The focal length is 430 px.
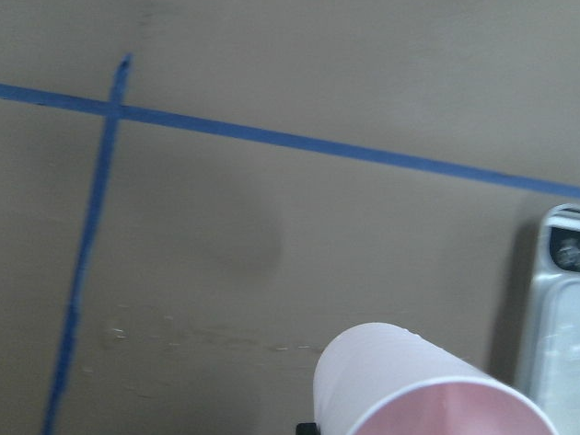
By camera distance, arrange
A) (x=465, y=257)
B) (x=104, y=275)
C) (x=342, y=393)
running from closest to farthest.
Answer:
(x=342, y=393) → (x=104, y=275) → (x=465, y=257)

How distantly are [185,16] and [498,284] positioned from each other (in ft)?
1.041

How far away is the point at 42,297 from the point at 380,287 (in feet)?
0.796

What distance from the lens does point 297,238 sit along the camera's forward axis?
32.0 cm

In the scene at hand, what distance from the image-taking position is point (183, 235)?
30.8 cm

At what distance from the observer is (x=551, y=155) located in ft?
1.154

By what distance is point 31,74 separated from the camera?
0.971ft

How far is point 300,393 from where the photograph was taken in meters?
0.318

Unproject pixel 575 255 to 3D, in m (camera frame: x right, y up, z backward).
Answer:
(0.222, -0.029, -0.330)

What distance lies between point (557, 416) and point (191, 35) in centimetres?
38.8

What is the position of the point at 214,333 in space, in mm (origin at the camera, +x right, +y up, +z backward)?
(-55, -84, -310)

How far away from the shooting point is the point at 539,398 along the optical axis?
31.0cm

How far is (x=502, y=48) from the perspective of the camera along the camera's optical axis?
34.7 cm

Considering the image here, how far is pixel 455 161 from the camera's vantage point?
0.340m

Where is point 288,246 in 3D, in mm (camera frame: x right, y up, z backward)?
(-1, -21, -319)

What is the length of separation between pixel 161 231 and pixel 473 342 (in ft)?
0.841

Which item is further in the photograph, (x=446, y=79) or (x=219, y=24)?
(x=446, y=79)

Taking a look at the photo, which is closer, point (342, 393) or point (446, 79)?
point (342, 393)

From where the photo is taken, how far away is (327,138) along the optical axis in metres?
0.325

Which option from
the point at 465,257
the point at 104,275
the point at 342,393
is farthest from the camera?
the point at 465,257

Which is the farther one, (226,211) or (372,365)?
(226,211)

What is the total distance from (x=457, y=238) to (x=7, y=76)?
1.145ft

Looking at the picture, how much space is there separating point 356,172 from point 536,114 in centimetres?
16.1
